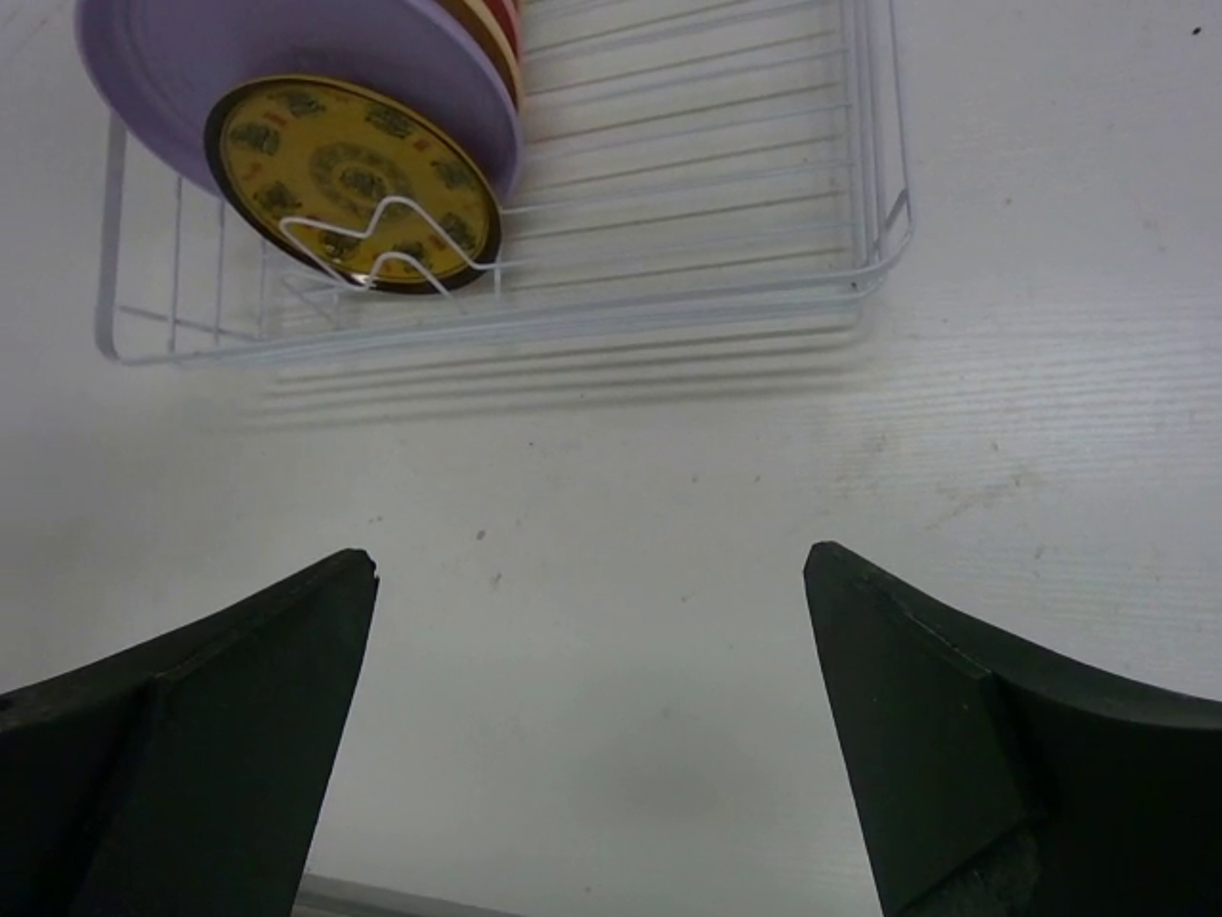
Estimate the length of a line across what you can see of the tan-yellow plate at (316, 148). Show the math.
Real size ≈ 14.7 cm
Opposite edges: (207, 129), (501, 236)
Size in the image = √((501 - 207)² + (236 - 129)²) = 313 px
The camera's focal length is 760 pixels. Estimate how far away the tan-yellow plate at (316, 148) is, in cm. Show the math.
Depth = focal length · real size / size in the image = 760 · 14.7 / 313 = 35.7 cm
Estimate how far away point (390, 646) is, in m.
0.444
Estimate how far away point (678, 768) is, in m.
0.384
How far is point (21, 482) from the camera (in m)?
0.555
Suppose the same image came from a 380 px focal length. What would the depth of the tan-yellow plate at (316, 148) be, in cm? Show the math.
Depth = focal length · real size / size in the image = 380 · 14.7 / 313 = 17.8 cm
